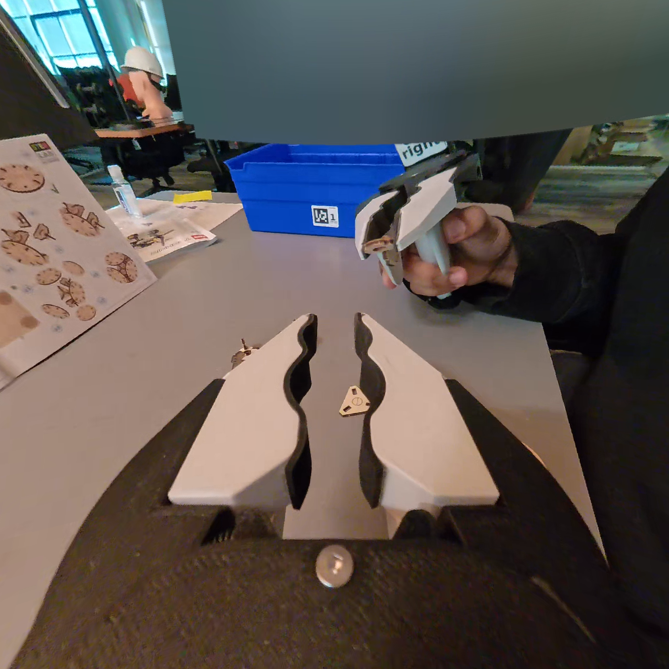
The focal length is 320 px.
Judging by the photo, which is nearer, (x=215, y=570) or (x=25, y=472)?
(x=215, y=570)

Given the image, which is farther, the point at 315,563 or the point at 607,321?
the point at 607,321

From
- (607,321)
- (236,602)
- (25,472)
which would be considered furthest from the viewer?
(607,321)

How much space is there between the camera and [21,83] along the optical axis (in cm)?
34.2

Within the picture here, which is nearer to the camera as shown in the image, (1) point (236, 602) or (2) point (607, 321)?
(1) point (236, 602)

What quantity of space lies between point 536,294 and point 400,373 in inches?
9.65

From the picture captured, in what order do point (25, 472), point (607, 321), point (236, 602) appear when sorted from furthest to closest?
point (607, 321) → point (25, 472) → point (236, 602)

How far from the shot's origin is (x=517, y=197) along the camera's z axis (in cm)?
216.8

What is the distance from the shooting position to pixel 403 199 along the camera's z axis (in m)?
0.26

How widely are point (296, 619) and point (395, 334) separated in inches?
10.72

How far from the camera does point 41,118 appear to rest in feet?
1.14

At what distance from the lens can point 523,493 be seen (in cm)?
6.2

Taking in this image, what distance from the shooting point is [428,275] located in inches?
10.48

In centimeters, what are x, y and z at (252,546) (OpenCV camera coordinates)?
(-1.3, 3.5, 5.1)

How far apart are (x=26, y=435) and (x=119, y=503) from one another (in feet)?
0.84

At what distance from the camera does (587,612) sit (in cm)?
4.6

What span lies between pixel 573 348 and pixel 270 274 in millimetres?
344

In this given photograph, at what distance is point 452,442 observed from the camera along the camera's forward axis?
74 mm

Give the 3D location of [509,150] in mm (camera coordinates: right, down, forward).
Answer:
(955, -992, 1751)

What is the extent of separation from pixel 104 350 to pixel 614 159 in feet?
16.25

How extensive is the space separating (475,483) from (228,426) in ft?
0.19

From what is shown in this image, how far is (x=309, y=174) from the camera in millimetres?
442

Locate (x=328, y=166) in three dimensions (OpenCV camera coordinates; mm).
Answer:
(-6, -218, 429)
